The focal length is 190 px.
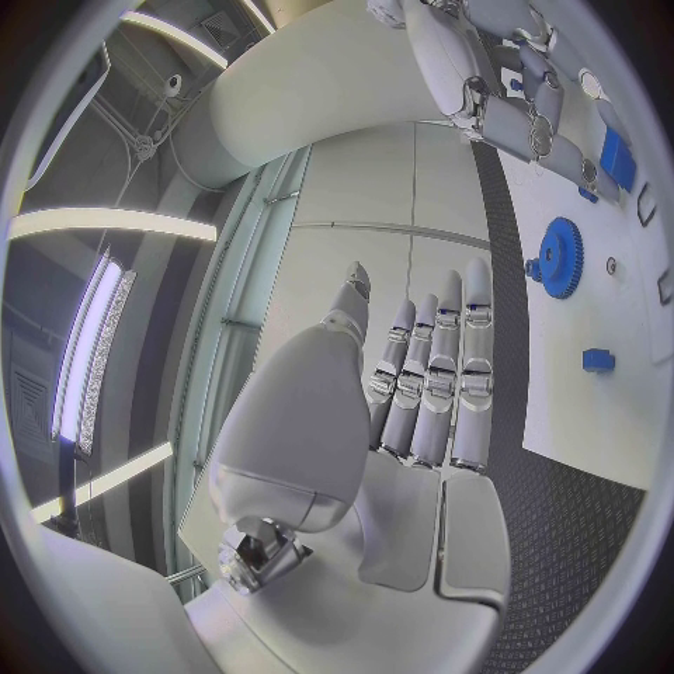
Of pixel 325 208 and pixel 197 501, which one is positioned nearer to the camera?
pixel 197 501

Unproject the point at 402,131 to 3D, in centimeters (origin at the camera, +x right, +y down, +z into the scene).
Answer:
(49.1, -132.1, 111.4)

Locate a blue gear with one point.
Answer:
(562, 257)

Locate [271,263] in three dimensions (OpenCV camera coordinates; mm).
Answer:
(-678, -611, 1760)

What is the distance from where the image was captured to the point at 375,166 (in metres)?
1.137

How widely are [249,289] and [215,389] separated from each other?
0.912m

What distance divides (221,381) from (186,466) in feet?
2.774

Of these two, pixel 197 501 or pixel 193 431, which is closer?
pixel 197 501

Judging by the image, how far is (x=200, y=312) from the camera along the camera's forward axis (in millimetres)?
1520

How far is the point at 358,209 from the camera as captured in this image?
1.124m

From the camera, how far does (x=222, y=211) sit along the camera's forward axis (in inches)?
66.78

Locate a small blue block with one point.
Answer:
(598, 362)

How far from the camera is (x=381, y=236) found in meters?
1.042

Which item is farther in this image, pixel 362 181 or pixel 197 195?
pixel 197 195

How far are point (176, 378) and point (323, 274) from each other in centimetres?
154.3

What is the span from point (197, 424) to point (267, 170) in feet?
8.215

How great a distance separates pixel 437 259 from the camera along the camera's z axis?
0.910 meters

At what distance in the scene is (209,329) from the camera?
1647 mm

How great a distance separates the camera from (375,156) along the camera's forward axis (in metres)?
1.153
